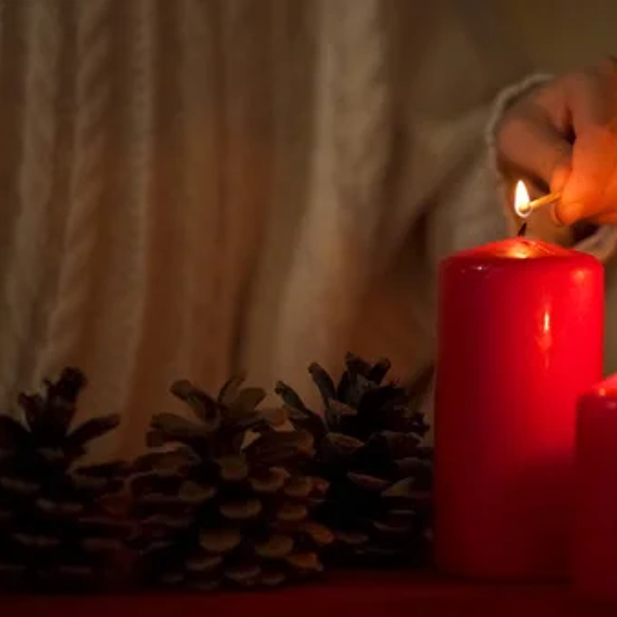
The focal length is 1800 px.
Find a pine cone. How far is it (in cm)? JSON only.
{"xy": [39, 495], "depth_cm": 75.5}
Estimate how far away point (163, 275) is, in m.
1.049
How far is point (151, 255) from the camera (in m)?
1.034
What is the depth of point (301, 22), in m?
1.094
